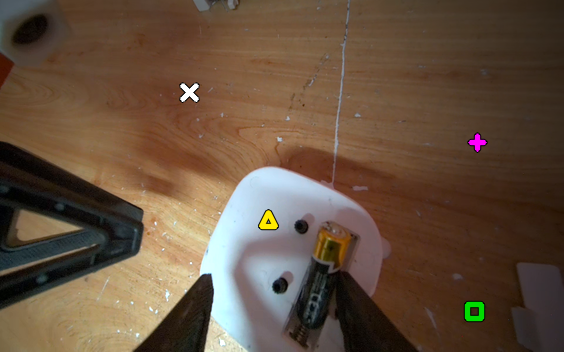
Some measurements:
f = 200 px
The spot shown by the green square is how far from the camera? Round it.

The distance between the lens and the spot shown by the green square is 0.11 m.

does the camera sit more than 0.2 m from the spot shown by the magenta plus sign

nope

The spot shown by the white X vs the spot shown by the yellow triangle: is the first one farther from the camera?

yep

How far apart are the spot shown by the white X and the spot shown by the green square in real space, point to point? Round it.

The direct distance between the spot shown by the white X and the spot shown by the green square works out to 0.27 m.

